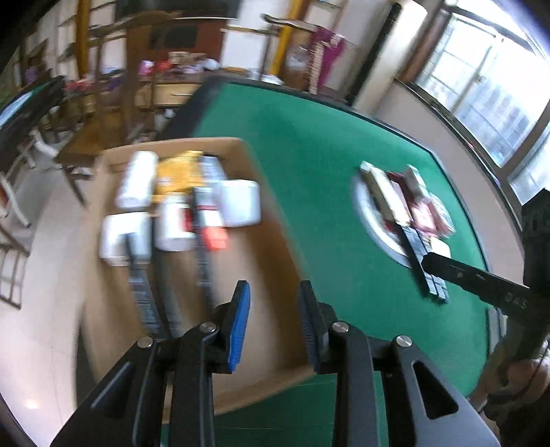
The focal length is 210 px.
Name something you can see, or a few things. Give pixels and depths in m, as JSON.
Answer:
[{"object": "round plate", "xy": [370, 220], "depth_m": 0.318}, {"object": "cardboard tray", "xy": [265, 220], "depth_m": 0.243}]

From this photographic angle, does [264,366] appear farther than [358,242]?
No

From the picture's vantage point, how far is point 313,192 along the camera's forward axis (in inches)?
12.47

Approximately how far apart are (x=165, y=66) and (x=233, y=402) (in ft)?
7.557

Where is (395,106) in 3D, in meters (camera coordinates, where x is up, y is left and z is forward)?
(1.176, -1.130, 1.485)

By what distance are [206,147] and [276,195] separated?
0.390 feet

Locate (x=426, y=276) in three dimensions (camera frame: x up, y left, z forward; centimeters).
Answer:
(-7.5, -25.2, 27.8)

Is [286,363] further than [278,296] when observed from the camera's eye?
No

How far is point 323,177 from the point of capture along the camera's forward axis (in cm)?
34.3

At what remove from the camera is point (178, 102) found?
1.453m

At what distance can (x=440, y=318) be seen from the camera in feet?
0.833

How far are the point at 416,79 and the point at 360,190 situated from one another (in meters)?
2.060

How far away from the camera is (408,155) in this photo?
531mm

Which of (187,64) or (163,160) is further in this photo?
(187,64)

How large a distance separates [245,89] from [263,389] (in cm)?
62.0

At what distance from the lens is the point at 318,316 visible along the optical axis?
83 mm

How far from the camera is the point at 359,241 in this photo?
28.9 centimetres

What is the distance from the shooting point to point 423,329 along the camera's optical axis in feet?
0.777
